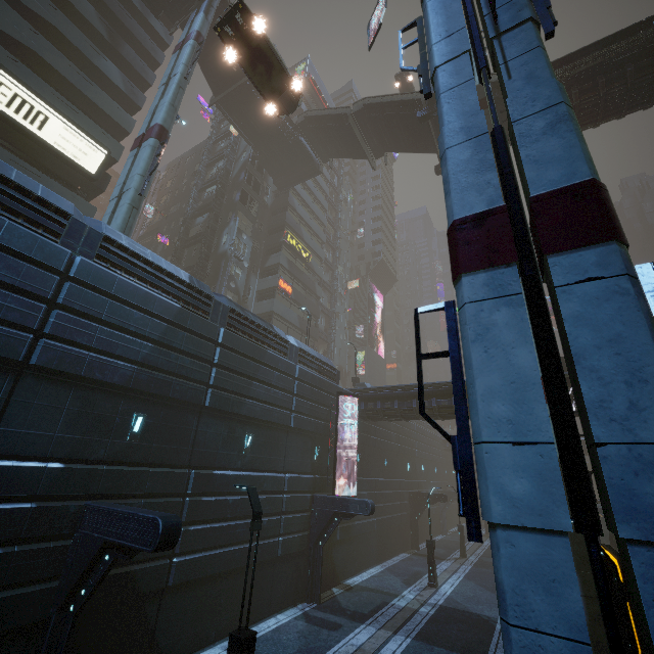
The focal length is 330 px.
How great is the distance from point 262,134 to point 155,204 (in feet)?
67.6

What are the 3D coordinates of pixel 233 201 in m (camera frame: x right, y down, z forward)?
(-9.89, -13.24, 34.59)

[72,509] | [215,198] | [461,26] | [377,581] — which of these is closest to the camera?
[461,26]

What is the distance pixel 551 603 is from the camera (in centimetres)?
337

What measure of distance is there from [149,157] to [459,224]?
1666cm

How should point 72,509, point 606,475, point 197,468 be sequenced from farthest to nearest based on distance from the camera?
point 197,468
point 72,509
point 606,475

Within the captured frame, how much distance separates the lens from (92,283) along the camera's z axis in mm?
10453

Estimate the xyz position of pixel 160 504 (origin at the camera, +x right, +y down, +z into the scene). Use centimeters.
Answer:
(-569, 608, 1121)

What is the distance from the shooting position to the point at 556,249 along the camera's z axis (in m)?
4.59

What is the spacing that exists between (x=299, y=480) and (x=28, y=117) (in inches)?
1038

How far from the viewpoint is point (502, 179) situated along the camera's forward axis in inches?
241

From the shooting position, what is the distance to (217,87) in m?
30.9

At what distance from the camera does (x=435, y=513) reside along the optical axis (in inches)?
1561

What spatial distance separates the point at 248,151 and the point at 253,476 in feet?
115

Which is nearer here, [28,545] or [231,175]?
[28,545]

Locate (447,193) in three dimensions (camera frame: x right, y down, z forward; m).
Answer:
(2.24, -2.49, 6.10)

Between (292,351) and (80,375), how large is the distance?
11584 millimetres

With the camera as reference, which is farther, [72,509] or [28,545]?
[72,509]

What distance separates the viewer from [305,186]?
45.2 meters

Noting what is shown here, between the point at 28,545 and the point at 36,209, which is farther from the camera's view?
the point at 36,209

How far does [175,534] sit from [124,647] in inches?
223

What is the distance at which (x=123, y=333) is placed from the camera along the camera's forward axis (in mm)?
11109

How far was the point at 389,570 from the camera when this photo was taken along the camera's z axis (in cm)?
2339
